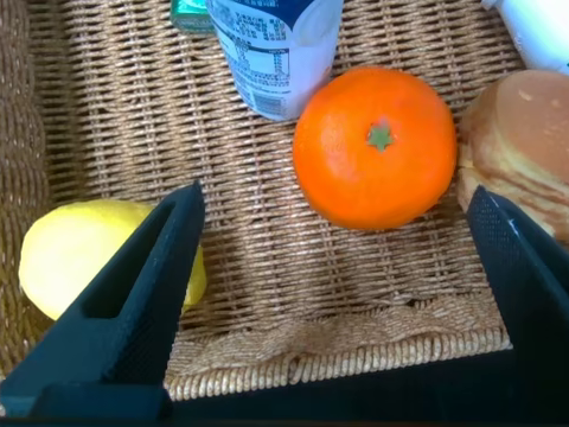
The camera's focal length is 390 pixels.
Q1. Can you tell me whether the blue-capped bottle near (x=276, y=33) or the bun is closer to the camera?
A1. blue-capped bottle

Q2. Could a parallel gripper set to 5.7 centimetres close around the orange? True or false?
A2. false

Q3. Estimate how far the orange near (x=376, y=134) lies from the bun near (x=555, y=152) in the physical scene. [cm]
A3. 7.1

